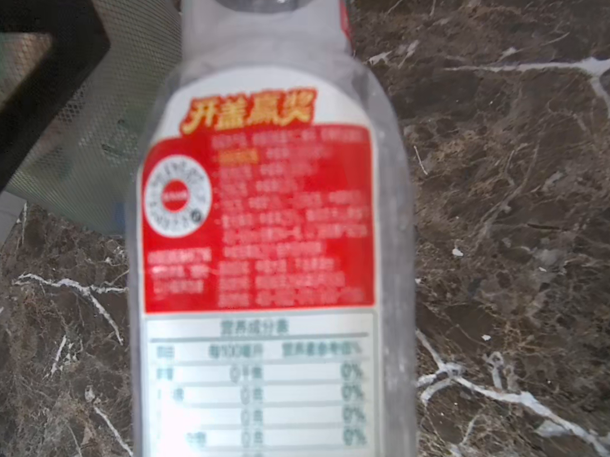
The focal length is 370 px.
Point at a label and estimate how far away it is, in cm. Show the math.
Position in the image: (262, 388)
Endpoints: (141, 347), (379, 343)
Span in pixels = sqrt((379 - 141)^2 + (347 - 343)^2) = 238 px
True span ≈ 4.0 cm
Distance from the camera = focal length * true span / span in pixels = 370 * 4.0 / 238 = 6.2 cm
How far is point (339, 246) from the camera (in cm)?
6.2
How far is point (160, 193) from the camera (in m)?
0.064
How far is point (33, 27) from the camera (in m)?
0.106
